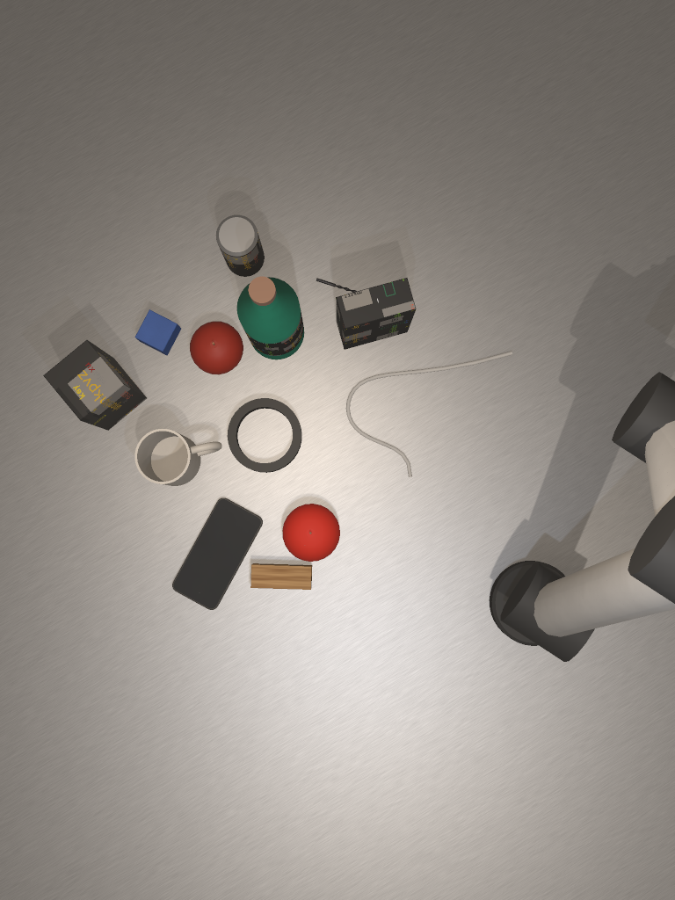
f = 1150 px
Next, the distance between the can at column 240, row 245 and the block at column 158, row 332.
A. 4 cm
B. 18 cm
C. 8 cm
=> B
Next, the distance between the box at column 374, row 313 and the spot at column 576, row 563.
A. 26 cm
B. 143 cm
C. 81 cm
D. 45 cm
=> D
Next, the distance between the mug at column 170, row 457 and the spot at column 244, row 191.
A. 77 cm
B. 38 cm
=> B
Next, the distance between the spot at column 458, row 896 and the spot at column 514, row 600.
A. 71 cm
B. 188 cm
C. 116 cm
D. 44 cm
=> D
Next, the distance between the spot at column 170, row 337 and the spot at column 102, row 363.
A. 15 cm
B. 30 cm
=> A
For this image, determine the depth of the block at column 158, row 332.
A. 262 cm
B. 153 cm
=> B
